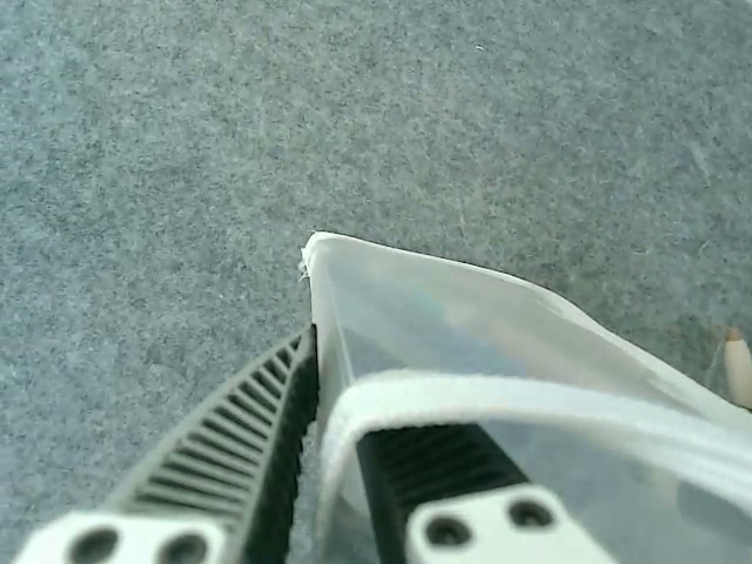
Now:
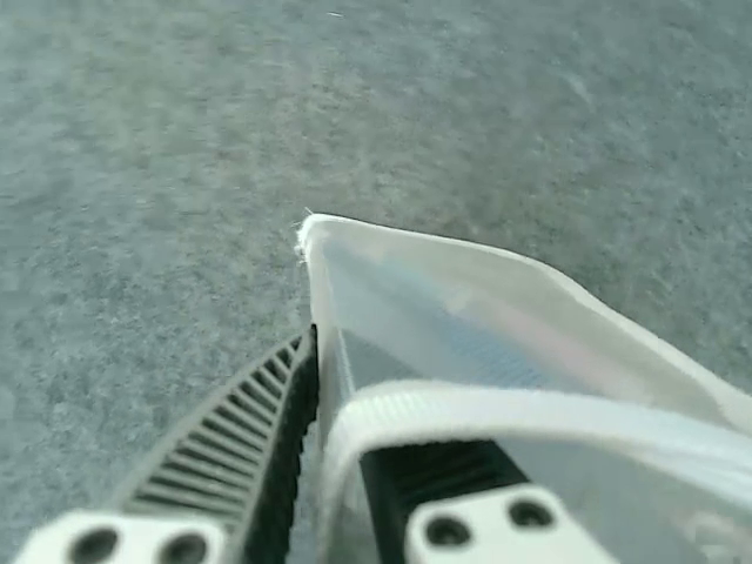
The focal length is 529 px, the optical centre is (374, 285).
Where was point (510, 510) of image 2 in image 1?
on the gripper
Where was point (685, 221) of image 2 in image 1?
out of view
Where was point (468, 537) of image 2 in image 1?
on the gripper
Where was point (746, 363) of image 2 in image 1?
out of view
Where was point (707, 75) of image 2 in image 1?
out of view
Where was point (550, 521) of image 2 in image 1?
on the gripper
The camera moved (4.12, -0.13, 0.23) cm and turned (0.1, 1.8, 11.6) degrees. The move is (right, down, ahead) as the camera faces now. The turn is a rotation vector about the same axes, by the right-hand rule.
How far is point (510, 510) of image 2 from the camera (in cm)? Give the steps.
Same point in image 1: it moves with the camera, so can't triangulate
Depth ≈ 7.7 cm
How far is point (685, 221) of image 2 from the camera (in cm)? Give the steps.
Same point in image 1: out of view, so can't triangulate
Depth ≈ 29.2 cm
